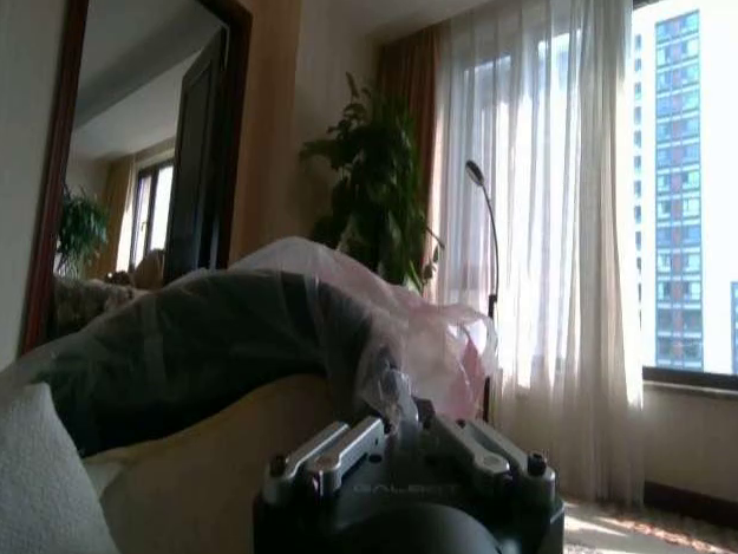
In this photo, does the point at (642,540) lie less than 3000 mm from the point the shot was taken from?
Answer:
Yes
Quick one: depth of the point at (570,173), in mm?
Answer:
2280
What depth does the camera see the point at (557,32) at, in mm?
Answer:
2450
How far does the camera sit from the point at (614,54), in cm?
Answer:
221.0
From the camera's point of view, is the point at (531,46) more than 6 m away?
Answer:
No
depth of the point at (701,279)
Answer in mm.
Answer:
2033
